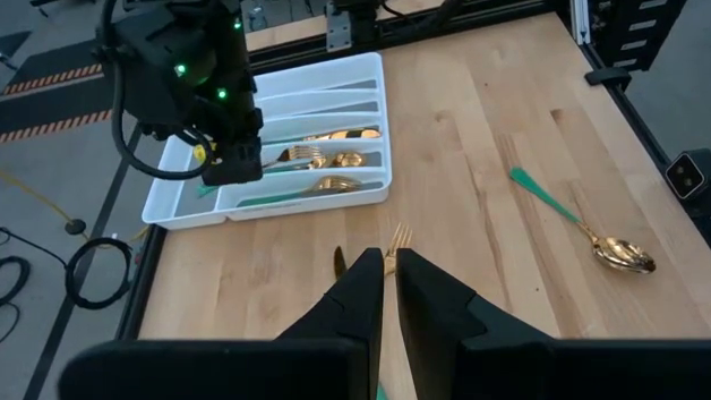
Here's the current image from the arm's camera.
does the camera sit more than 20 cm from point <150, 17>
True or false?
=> true
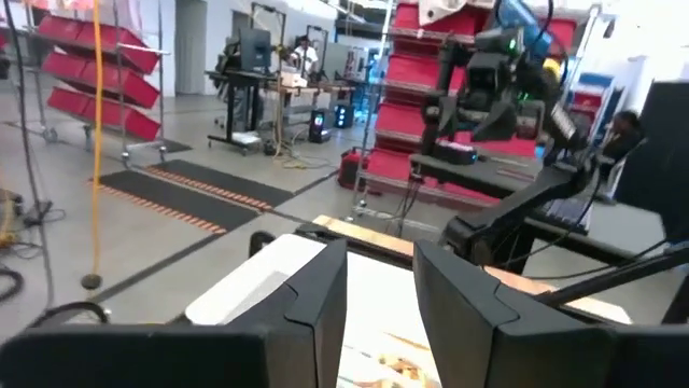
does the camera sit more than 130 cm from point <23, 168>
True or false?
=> true
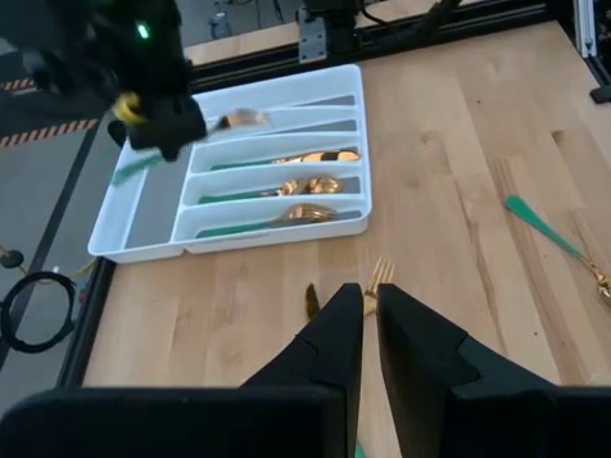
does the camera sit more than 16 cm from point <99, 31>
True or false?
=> true
